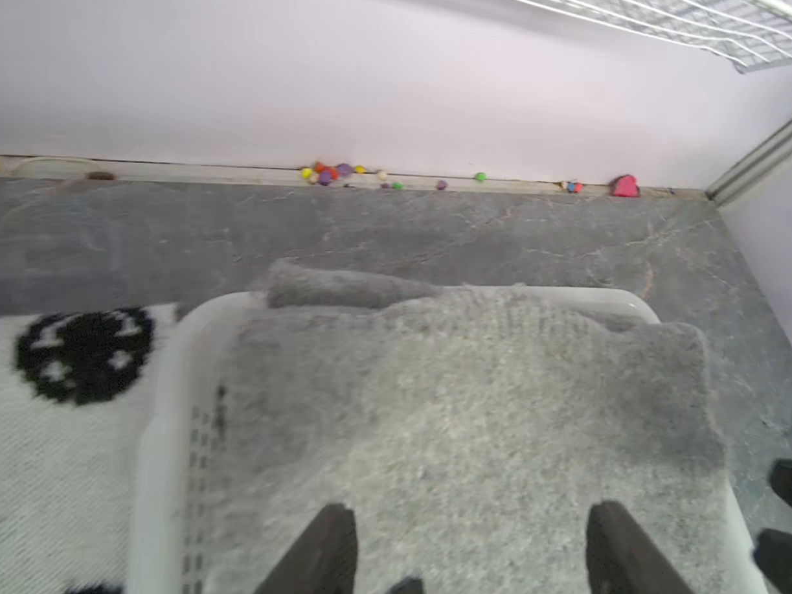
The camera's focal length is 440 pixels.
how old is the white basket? can't tell from a photo
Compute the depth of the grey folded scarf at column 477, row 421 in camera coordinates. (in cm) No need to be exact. 24 cm
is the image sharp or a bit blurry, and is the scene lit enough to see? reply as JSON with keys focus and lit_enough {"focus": "a bit blurry", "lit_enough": true}
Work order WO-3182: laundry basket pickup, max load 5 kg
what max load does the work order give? 5 kg
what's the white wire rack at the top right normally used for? holding or storing things
